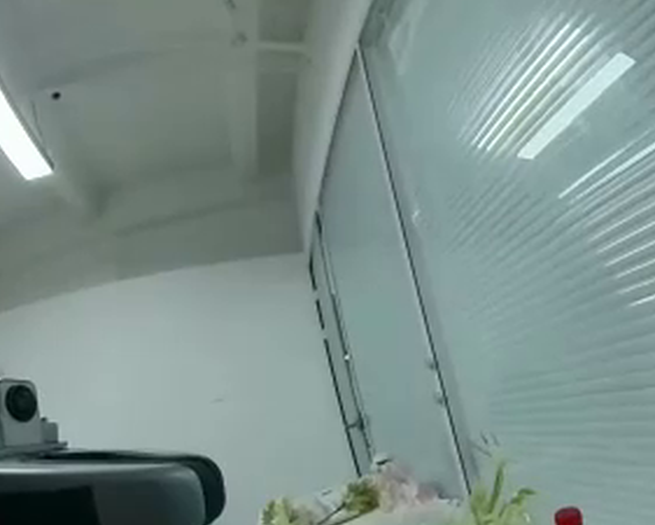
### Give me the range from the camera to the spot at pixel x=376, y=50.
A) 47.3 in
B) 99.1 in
A)

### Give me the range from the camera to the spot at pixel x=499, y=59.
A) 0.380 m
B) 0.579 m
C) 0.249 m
B)

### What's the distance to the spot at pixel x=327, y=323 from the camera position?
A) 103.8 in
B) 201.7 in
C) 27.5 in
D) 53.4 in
A)

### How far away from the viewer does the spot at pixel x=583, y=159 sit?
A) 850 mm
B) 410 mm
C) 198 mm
B)

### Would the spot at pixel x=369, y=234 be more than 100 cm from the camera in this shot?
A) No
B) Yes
B)

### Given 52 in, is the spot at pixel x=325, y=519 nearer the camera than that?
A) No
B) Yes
B)

